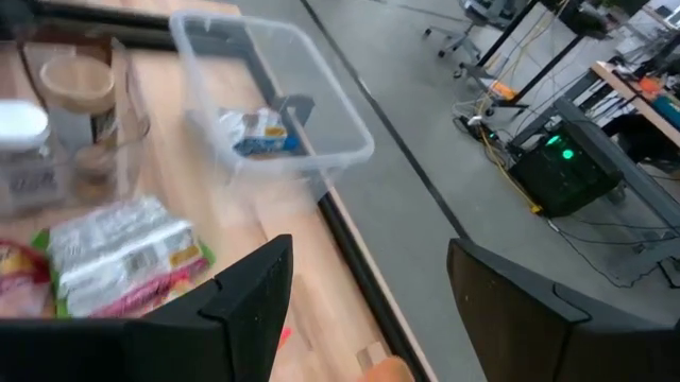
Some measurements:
Input: Quick one: lateral offset from the jaws to the seasoning jar seen at [32, 180]?
[A] 301 mm left
[B] 301 mm right
Output: A
Input: From the camera, how far is the seasoning jar seen at [32, 180]?
[A] 1233 mm
[B] 505 mm
[C] 323 mm
[D] 789 mm
Output: C
